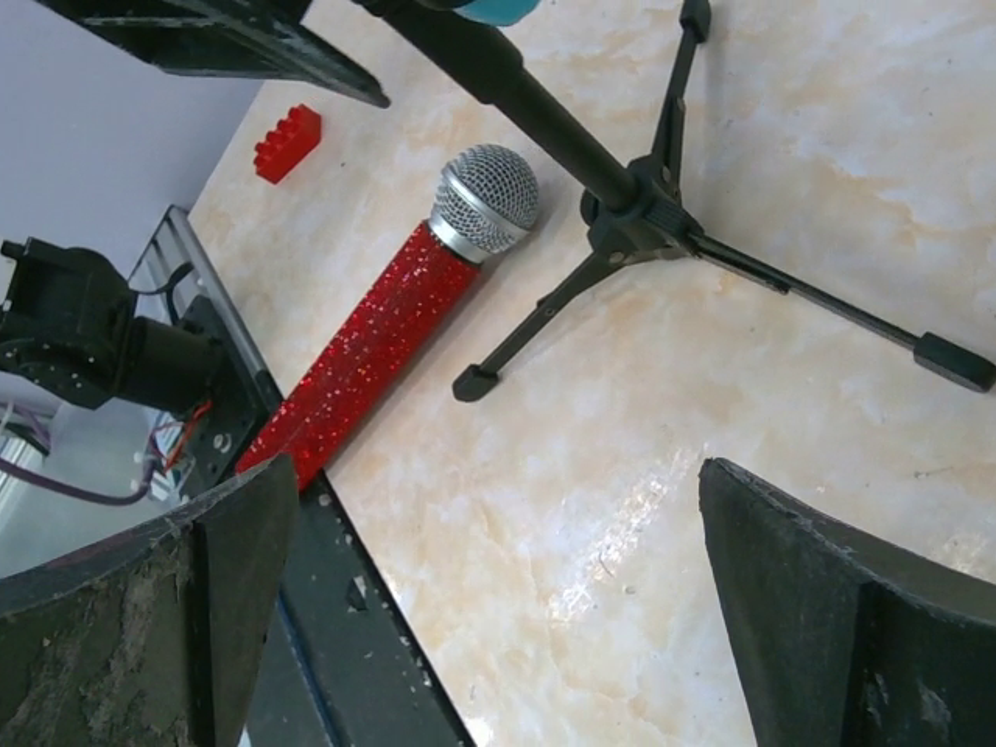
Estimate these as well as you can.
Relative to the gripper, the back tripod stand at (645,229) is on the right.
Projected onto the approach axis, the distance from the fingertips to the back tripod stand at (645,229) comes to 11.9 centimetres.
